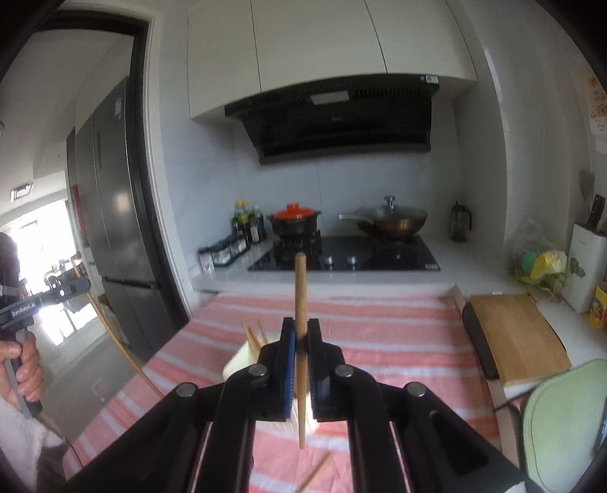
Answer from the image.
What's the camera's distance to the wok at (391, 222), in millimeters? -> 789 millimeters
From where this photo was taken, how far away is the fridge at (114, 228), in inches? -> 37.0 inches
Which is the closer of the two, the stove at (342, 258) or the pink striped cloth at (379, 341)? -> the pink striped cloth
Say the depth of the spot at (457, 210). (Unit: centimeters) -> 91.0 centimeters
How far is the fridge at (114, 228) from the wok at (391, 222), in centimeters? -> 132.0 centimeters
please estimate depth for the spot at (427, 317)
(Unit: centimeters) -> 57.8 centimeters
